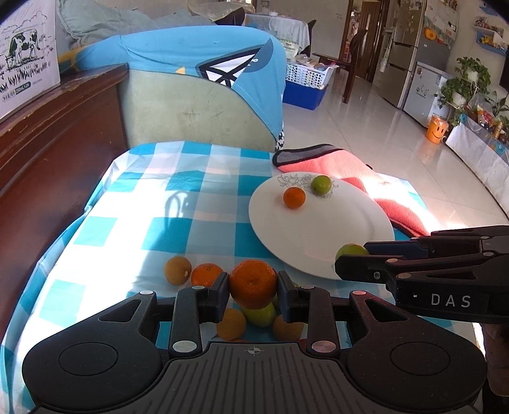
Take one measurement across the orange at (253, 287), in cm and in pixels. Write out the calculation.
Physical span ≈ 3.1 cm
Endpoints: (253, 259), (253, 309)
Span in pixels = 309 − 259 = 50 px
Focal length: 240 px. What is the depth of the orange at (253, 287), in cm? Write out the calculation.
Depth = focal length × physical span / span in pixels = 240 × 3.1 / 50 = 14.9 cm
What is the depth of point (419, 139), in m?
1.732
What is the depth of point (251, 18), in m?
1.688
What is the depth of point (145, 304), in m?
0.083
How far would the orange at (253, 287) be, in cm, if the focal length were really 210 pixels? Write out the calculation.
Depth = focal length × physical span / span in pixels = 210 × 3.1 / 50 = 13.0 cm
